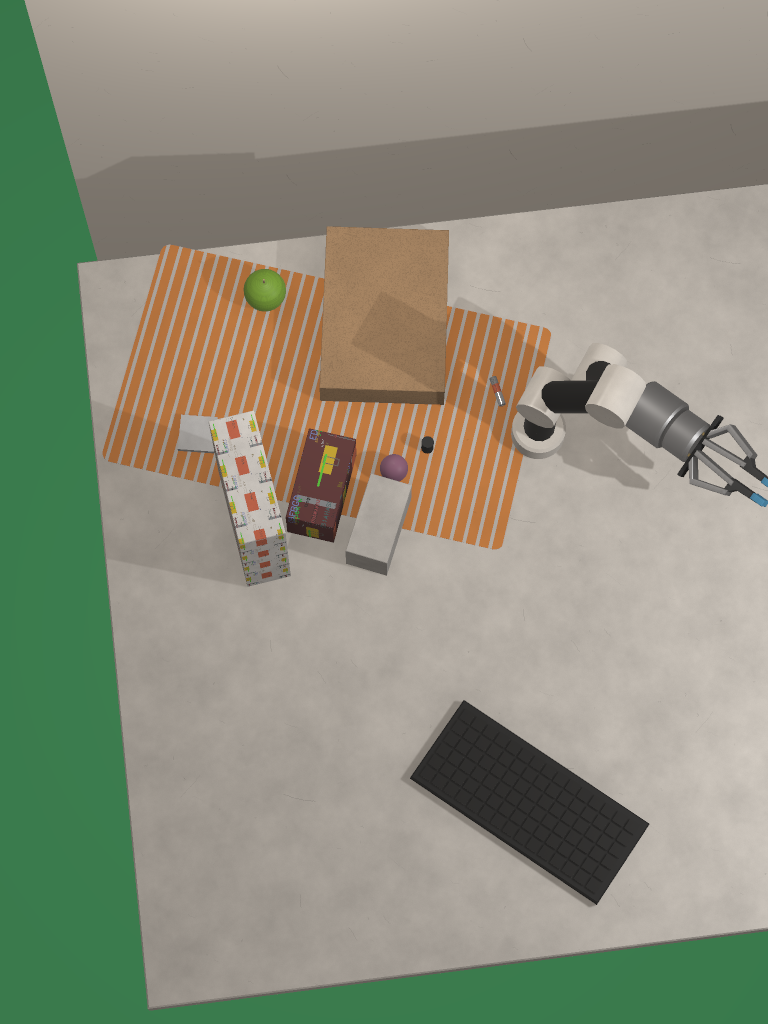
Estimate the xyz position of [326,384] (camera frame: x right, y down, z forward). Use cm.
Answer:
(-8.1, -17.9, 324.7)

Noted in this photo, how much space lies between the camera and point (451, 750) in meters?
3.132

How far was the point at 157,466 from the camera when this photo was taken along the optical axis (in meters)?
3.266

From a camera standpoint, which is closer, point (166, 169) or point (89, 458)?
point (166, 169)

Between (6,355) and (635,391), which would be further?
(6,355)

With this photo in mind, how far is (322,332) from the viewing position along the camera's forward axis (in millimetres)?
3270

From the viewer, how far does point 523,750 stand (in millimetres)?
3129

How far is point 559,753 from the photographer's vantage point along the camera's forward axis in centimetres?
314.6

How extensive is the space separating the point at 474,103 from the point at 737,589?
2.950 ft

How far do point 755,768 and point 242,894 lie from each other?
714 mm

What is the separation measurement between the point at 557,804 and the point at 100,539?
50.63 inches

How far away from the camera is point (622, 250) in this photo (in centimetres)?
336.9

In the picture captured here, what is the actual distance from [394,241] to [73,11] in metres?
0.551

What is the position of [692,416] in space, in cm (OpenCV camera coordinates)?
(41.1, -12.7, 307.7)

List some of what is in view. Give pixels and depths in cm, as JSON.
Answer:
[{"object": "box", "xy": [250, 498], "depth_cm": 303.5}]

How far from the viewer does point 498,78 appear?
138.42 inches

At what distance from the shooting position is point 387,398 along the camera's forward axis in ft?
10.752

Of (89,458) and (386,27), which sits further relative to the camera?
(89,458)
